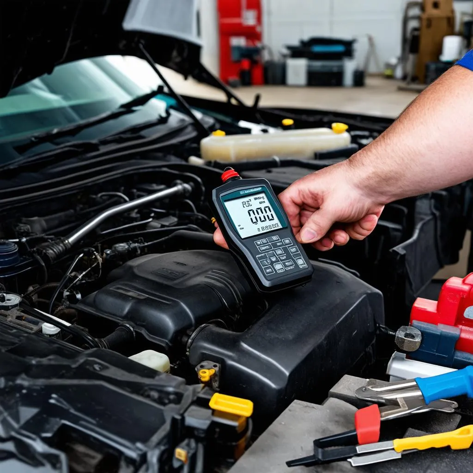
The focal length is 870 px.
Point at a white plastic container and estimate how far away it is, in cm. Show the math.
Location: (274, 144)
Endpoints: (200, 150), (351, 137)
Apparent size = sqrt((351 - 200)**2 + (150 - 137)**2) = 152 px
Real size ~ 36.6 cm
Depth = focal length * real size / apparent size = 870 * 36.6 / 152 = 209.5 cm
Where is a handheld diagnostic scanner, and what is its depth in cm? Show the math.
Location: (259, 233)
Endpoints: (222, 173), (292, 286)
Apparent size = sqrt((292 - 222)**2 + (286 - 173)**2) = 133 px
Real size ~ 21.6 cm
Depth = focal length * real size / apparent size = 870 * 21.6 / 133 = 141.3 cm
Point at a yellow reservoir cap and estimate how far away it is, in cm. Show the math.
Location: (231, 405)
Endpoints: (210, 400), (252, 409)
Apparent size = sqrt((252 - 210)**2 + (409 - 400)**2) = 43 px
Real size ~ 5.8 cm
Depth = focal length * real size / apparent size = 870 * 5.8 / 43 = 117.3 cm
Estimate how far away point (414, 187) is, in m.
1.39
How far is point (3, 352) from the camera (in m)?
1.22
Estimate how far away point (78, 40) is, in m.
2.06
